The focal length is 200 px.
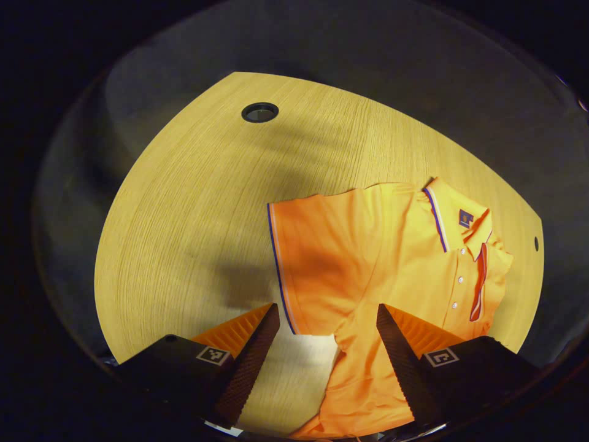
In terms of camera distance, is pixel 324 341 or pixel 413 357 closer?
pixel 413 357

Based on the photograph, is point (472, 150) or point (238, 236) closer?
point (238, 236)

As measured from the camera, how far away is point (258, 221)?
21.1cm

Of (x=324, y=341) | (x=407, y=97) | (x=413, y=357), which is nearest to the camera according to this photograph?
(x=413, y=357)

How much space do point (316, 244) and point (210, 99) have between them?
1.114ft

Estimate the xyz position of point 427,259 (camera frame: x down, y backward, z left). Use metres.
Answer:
(0.057, -0.209, -0.172)

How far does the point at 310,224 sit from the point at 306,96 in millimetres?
261

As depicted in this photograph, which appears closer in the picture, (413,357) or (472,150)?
(413,357)

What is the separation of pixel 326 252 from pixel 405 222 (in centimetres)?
11.5

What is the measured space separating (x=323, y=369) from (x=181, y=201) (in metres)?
0.281

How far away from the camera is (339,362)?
166mm

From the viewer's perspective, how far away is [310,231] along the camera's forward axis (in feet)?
0.690

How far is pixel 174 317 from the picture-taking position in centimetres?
17.0

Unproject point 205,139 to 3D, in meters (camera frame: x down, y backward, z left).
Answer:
(-0.132, -0.241, 0.134)

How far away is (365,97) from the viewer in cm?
29.2

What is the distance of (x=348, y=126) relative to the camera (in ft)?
0.870

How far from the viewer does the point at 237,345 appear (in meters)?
0.087

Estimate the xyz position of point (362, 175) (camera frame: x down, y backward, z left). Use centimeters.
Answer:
(-6.9, -24.0, -8.8)

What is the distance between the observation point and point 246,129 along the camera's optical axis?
0.816 feet

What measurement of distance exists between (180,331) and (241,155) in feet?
0.842

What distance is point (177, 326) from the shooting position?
168mm

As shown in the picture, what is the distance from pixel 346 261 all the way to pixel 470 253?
21.9 centimetres

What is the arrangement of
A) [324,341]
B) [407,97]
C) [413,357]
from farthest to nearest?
[407,97] > [324,341] > [413,357]
